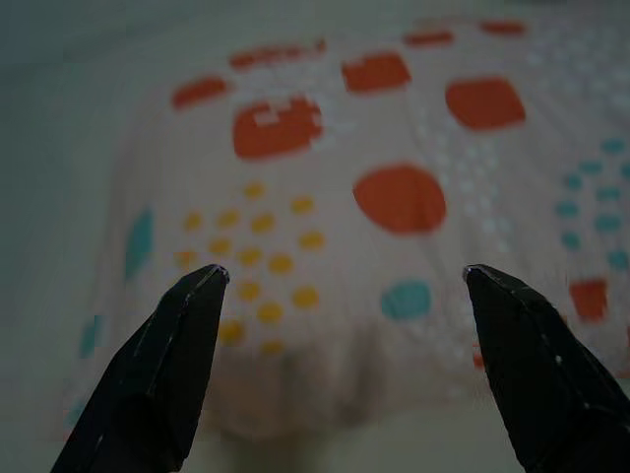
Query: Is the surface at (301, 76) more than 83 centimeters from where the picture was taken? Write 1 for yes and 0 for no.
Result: 0
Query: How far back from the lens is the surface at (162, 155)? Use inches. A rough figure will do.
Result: about 12 inches
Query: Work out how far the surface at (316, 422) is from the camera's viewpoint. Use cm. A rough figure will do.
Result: about 27 centimeters
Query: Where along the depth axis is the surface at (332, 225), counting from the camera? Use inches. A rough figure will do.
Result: about 10 inches
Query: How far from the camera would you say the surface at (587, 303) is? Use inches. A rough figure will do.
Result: about 10 inches
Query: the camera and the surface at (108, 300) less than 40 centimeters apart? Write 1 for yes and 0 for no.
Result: 1
